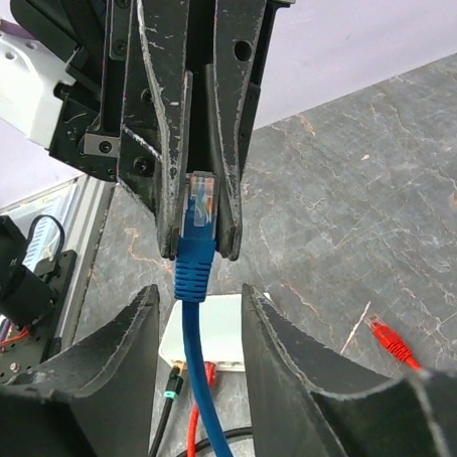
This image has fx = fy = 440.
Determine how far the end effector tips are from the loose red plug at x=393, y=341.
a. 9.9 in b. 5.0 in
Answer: a
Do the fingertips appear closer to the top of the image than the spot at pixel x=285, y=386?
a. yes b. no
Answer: a
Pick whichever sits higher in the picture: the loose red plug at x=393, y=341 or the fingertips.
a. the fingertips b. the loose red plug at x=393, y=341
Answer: a
